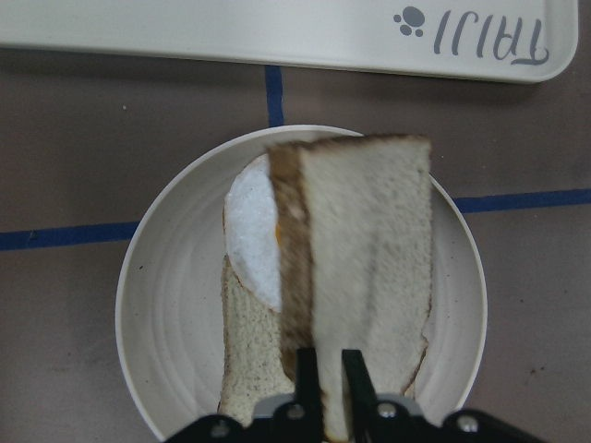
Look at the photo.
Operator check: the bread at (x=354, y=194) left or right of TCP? Hmm, right.
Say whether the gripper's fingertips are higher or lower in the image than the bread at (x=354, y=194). The gripper's fingertips are lower in the image.
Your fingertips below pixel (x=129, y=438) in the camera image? No.
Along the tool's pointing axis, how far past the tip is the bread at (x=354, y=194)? It's 1.7 cm.
